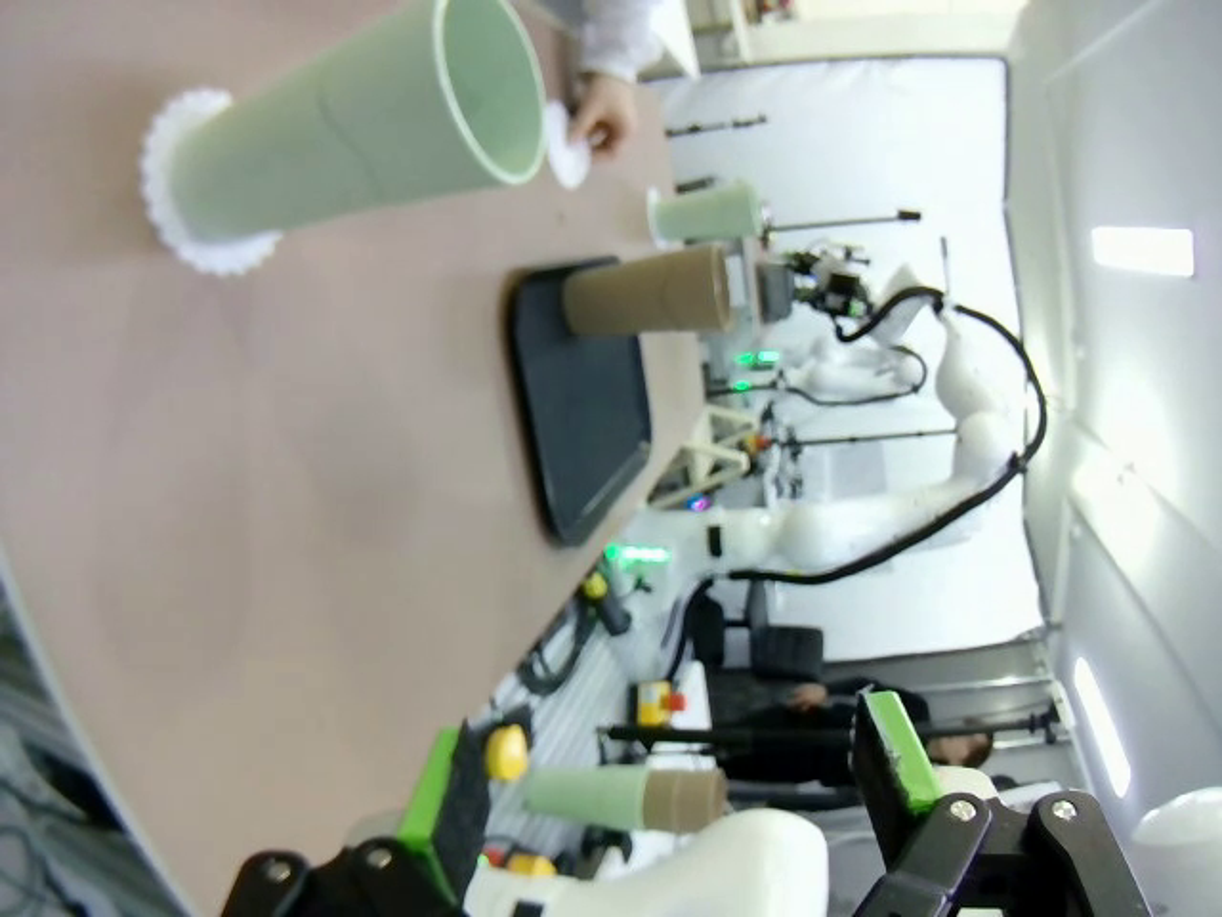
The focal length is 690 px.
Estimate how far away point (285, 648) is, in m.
0.34
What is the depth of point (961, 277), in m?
3.32
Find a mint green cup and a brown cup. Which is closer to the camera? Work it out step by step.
Mint green cup: pixel (417, 109), depth: about 20.1 cm
Brown cup: pixel (676, 291), depth: about 55.6 cm
Depths: 20.1 < 55.6
Closer to the camera: mint green cup
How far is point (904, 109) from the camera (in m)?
3.12
